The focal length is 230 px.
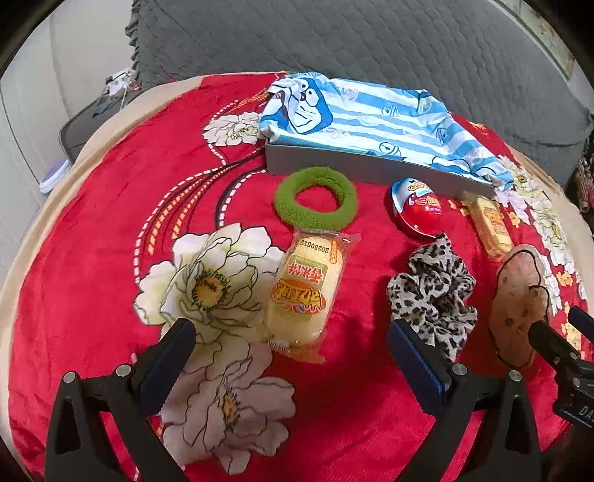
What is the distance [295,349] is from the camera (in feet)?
0.417

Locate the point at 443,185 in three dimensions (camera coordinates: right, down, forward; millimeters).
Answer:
(179, -82, 223)

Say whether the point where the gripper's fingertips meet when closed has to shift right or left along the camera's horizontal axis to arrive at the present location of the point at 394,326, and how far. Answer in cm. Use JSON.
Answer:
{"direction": "right", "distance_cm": 4.9}

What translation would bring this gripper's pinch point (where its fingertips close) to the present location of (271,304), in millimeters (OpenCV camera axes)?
(-13, -3, 8)

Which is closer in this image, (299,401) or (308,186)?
(299,401)

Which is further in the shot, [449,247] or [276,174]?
[276,174]

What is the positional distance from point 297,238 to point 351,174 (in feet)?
0.356

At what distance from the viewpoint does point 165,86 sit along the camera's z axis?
427mm

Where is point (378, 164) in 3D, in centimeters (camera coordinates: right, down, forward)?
(8.9, -9.3, 21.5)

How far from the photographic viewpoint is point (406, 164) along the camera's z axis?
0.210 metres

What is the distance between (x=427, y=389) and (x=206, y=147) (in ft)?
0.941

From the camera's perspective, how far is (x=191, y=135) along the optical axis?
24.4 centimetres

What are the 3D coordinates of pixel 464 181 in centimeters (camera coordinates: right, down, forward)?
(20.9, -8.8, 21.3)

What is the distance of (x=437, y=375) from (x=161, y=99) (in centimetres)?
57.2

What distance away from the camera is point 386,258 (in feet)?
0.600

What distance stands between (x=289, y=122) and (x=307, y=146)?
0.273 feet

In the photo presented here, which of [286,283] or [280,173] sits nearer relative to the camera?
[286,283]

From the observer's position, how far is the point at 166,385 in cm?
7.0

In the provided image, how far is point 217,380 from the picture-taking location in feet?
0.408

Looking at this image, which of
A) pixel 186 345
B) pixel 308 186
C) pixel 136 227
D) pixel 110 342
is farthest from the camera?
pixel 308 186

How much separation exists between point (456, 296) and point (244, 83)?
1.674 ft

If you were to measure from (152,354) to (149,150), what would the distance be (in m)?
0.268

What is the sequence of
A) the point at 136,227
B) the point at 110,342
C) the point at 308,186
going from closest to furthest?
the point at 110,342, the point at 136,227, the point at 308,186

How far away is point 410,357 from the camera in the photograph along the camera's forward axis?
0.266ft

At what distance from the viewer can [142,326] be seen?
0.131 meters

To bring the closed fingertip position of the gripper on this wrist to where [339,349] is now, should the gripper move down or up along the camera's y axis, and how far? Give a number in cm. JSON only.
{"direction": "down", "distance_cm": 3.0}

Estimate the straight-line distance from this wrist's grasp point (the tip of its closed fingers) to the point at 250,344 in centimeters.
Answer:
4.1
